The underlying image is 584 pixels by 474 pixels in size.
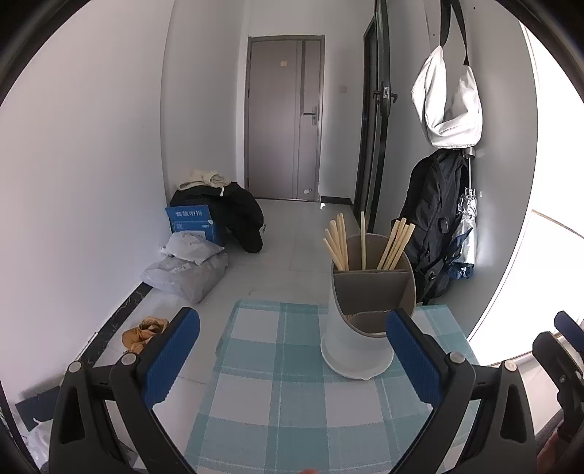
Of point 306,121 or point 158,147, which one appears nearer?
point 158,147

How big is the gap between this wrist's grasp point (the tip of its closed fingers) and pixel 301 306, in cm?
30.0

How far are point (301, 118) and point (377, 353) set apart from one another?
2.429 meters

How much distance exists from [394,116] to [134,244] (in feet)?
4.782

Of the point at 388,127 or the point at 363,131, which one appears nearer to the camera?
the point at 388,127

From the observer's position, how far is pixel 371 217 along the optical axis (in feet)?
3.461

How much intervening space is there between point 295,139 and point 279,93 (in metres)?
0.574

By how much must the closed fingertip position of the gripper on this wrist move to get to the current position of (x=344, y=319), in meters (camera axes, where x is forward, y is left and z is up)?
(0.107, -0.058, -0.043)

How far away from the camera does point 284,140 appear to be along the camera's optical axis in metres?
2.272

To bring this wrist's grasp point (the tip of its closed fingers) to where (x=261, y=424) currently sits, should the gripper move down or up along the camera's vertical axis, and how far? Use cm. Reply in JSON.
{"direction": "down", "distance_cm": 17.8}

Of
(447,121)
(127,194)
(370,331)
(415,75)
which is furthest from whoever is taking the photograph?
(127,194)

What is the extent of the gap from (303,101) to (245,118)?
0.656 m

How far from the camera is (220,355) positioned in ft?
0.987

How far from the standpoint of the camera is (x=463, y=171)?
1.426 ft

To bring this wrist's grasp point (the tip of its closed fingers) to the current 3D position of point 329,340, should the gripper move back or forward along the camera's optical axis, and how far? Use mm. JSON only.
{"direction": "forward", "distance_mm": 152}

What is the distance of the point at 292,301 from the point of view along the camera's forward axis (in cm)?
105.3

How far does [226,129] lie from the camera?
1.915 m

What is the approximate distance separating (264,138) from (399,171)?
5.819 ft

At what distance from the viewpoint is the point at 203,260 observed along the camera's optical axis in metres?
1.090

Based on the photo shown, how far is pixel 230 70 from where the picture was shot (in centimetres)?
166.0

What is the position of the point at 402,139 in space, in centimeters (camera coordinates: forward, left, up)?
(87.7, -52.1, 51.5)

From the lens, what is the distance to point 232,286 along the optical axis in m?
1.129

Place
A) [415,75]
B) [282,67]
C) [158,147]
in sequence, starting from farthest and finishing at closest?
[282,67] > [158,147] > [415,75]

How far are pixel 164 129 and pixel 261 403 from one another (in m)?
1.367

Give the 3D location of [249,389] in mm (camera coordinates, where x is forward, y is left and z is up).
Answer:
(256, 56, -188)

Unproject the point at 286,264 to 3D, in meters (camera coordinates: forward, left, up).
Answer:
(1.348, 0.031, -0.094)
